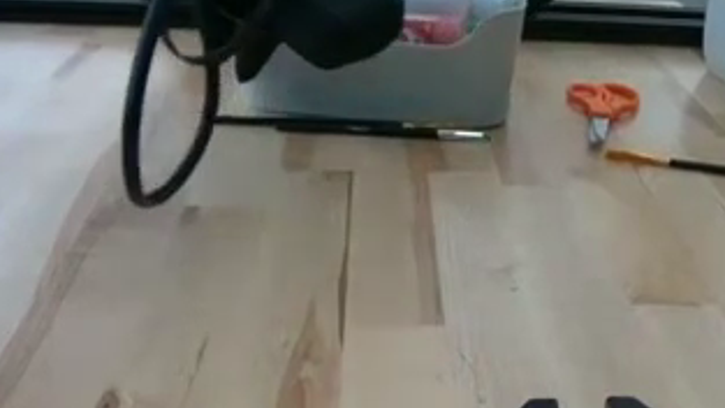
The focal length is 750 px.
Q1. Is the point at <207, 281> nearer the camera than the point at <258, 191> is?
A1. yes

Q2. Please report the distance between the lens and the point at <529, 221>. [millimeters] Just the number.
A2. 385

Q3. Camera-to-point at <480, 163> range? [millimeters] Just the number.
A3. 447

